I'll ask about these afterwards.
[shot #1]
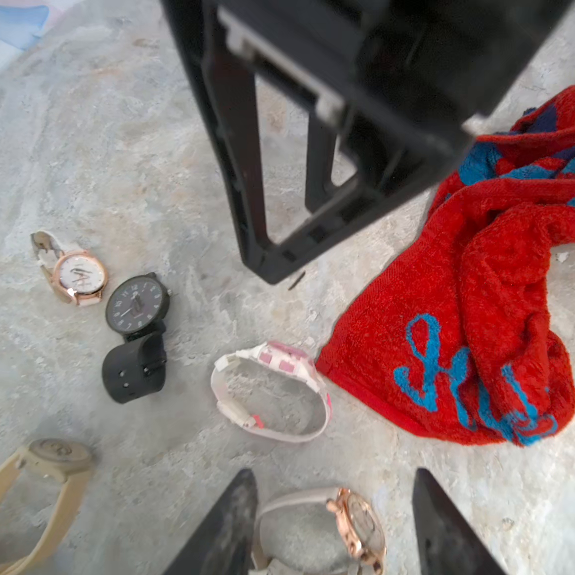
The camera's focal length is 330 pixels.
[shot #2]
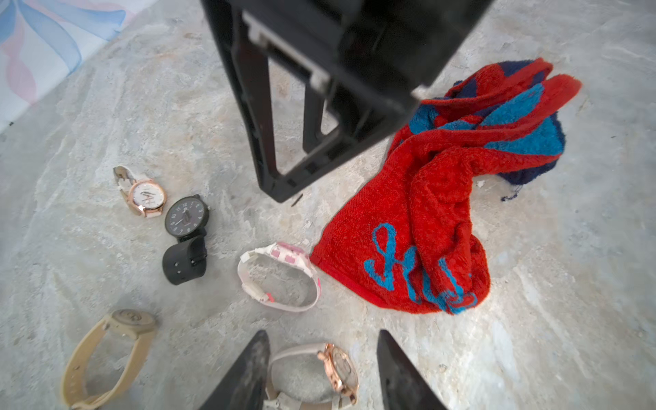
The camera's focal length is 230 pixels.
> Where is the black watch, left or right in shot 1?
Left
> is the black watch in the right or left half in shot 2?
Left
